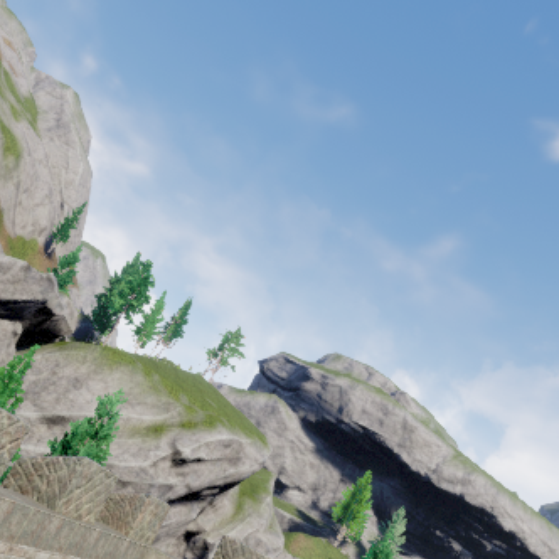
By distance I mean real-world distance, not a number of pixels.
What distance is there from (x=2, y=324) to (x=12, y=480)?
130 ft

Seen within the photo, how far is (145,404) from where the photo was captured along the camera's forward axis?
4672 centimetres

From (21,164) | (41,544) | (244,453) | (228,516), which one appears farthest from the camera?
(21,164)

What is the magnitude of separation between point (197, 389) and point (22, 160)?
1652 inches

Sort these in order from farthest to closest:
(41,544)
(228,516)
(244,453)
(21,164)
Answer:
(21,164)
(228,516)
(244,453)
(41,544)

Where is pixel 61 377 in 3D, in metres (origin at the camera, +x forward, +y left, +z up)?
(44.63, 19.17, -8.76)

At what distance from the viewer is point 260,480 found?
67572 mm

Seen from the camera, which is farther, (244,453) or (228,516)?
(228,516)

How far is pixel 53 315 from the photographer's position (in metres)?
46.4

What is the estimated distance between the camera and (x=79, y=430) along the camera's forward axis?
1327 centimetres

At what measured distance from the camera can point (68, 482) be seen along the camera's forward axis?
26.8 ft

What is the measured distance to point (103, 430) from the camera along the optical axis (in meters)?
13.8

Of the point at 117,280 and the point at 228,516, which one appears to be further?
the point at 117,280

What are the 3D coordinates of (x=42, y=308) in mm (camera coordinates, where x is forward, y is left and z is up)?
(45069, 20682, -2751)

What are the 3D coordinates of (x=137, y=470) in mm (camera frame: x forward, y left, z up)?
(41280, 11719, -15763)

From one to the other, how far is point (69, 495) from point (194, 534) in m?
51.1

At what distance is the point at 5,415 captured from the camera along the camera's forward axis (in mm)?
6503

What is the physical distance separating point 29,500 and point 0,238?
6490 centimetres

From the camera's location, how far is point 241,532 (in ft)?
179

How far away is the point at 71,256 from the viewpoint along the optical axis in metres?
64.9

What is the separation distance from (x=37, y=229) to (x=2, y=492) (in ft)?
238

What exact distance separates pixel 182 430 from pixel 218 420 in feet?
16.2
